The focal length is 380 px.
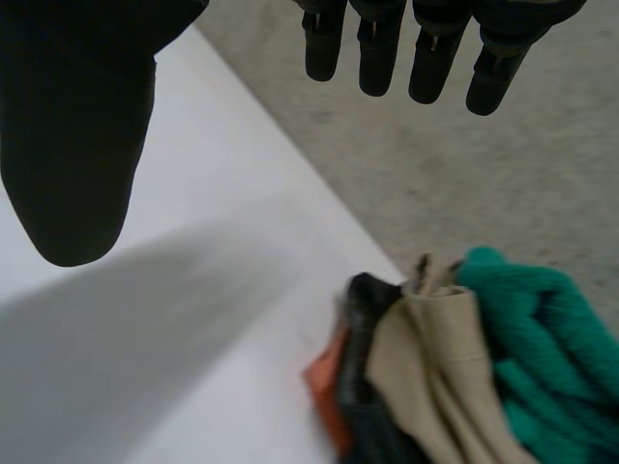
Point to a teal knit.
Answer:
(542,338)

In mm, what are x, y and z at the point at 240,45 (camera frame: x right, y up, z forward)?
(-116, 323, 669)

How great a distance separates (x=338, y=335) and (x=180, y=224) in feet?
0.61

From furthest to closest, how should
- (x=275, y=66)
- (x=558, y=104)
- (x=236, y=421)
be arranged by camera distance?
(x=275, y=66), (x=558, y=104), (x=236, y=421)

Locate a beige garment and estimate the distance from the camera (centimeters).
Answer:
(426, 359), 24.4 centimeters

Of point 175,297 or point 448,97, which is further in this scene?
point 448,97

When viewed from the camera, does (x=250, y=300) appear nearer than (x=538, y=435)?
No

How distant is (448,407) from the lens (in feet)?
0.73

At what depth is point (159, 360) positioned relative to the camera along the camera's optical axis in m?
0.21

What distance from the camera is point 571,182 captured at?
1.900 feet

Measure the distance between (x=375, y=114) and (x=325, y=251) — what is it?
28.3 centimetres

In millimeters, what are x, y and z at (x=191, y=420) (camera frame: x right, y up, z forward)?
(-61, -103, 202)

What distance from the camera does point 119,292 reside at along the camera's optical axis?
21.7 centimetres

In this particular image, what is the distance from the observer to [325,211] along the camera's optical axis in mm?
585

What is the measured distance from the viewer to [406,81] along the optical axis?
60.9 cm

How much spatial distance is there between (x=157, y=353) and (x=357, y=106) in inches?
21.12

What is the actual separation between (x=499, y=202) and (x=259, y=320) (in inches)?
19.19

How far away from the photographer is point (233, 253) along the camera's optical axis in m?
0.33

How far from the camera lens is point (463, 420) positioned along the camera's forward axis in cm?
21.7
